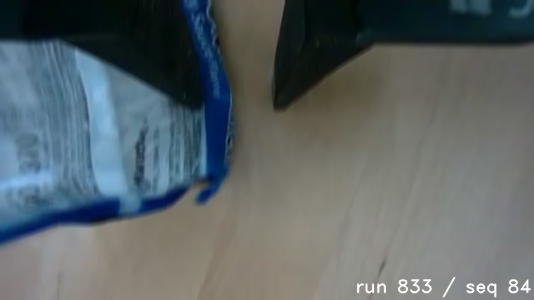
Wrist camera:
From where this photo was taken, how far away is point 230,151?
Around 110 mm
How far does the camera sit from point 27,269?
Around 157 mm
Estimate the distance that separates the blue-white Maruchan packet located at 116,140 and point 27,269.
Around 133 mm
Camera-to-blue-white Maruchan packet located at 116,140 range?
Around 92 mm
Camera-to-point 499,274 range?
Around 95 mm
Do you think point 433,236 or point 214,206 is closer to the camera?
Point 433,236
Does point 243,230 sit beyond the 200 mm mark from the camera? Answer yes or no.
No
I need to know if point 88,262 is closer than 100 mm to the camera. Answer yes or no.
No
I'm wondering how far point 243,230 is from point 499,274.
Around 96 mm
